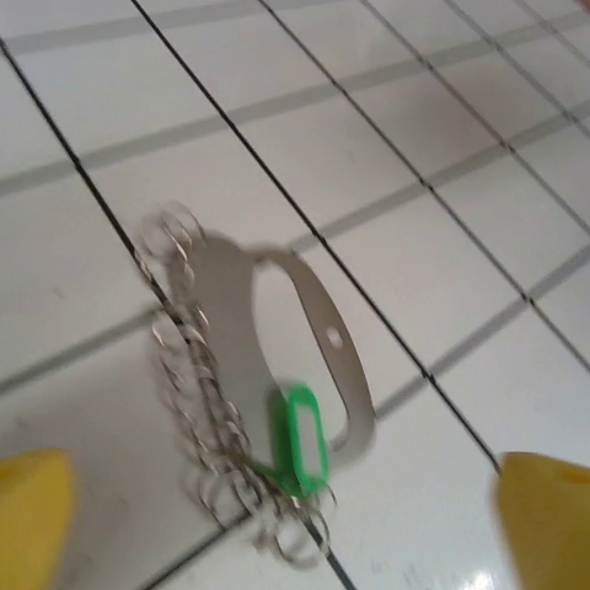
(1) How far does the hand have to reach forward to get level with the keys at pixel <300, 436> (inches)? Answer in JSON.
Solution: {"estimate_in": 3.9}
